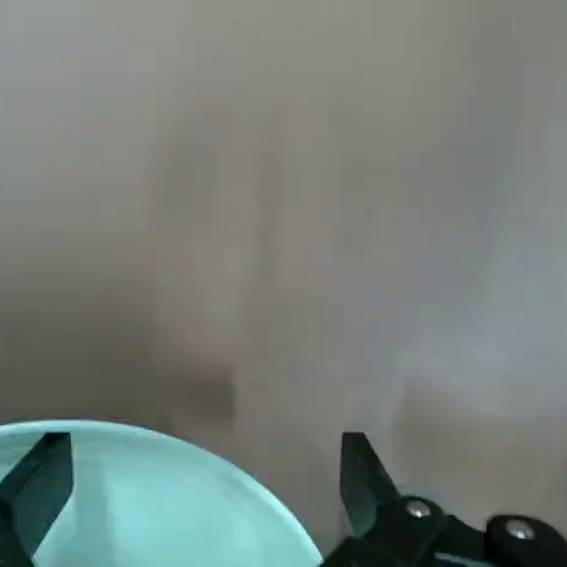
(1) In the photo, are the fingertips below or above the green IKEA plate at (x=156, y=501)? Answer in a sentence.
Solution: In the photo, the fingertips are above the green IKEA plate at (x=156, y=501).
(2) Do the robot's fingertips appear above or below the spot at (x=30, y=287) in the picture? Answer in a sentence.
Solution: In the picture, the robot's fingertips are below the spot at (x=30, y=287).
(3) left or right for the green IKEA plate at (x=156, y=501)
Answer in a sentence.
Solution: With respect to the fingers, the green IKEA plate at (x=156, y=501) is located on the left.
